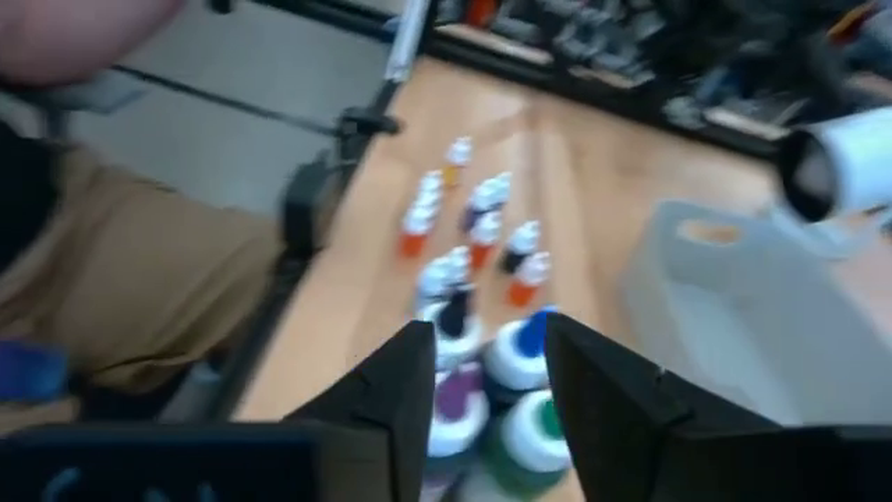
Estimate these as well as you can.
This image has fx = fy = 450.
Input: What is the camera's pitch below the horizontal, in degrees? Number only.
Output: 42
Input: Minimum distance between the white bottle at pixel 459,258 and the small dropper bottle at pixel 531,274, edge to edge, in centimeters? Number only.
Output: 3.7
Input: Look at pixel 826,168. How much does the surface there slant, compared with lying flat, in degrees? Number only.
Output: 55
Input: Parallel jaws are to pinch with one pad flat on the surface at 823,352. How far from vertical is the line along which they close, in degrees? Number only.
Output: 86
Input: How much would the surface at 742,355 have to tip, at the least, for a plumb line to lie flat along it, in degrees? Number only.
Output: 88
